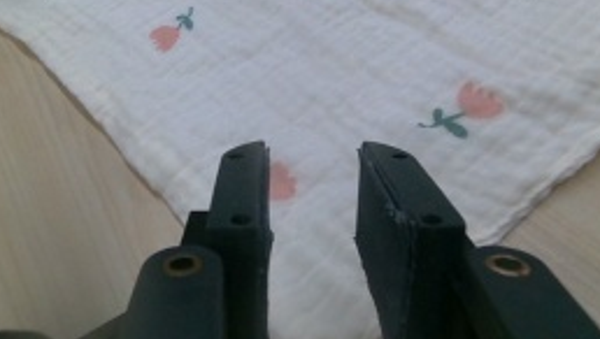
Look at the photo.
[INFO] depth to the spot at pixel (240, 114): 7.8 in.
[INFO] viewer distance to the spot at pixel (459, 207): 6.3 in.
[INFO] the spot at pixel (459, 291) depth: 2.9 in.
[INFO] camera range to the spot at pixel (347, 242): 6.3 in.
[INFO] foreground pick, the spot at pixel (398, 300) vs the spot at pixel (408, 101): The spot at pixel (398, 300).
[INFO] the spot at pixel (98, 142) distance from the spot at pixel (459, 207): 5.5 in.
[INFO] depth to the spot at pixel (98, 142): 8.0 in.
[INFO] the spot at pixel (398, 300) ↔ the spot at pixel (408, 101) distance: 4.8 in.
